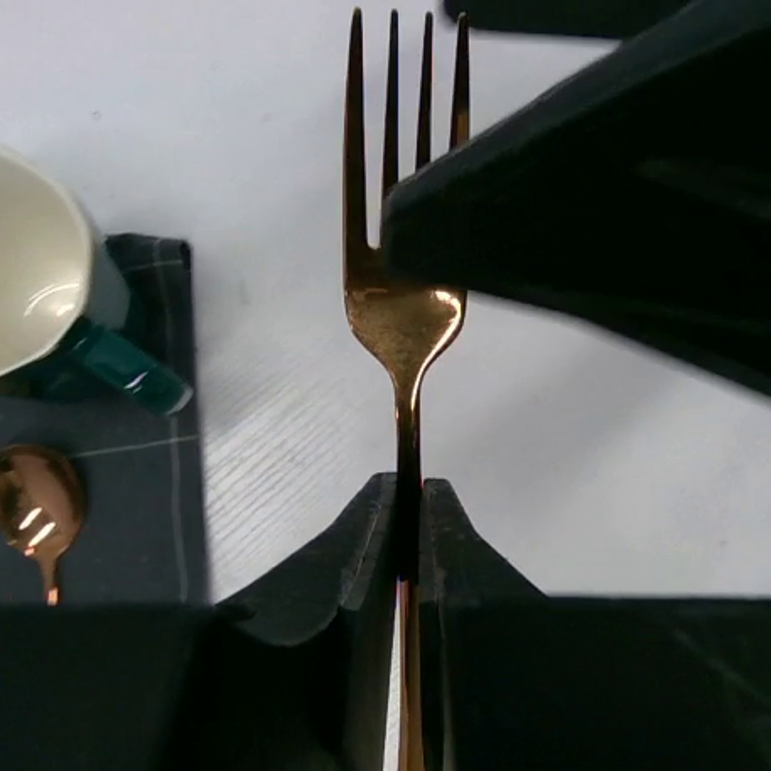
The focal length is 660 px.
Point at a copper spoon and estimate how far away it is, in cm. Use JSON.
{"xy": [32, 488], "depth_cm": 28.8}
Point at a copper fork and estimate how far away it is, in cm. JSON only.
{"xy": [404, 321], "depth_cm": 12.7}
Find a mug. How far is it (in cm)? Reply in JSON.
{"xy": [17, 294], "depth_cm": 23.5}
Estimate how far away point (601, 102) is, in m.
0.07
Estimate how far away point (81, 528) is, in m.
0.30
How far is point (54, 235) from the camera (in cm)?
22.6
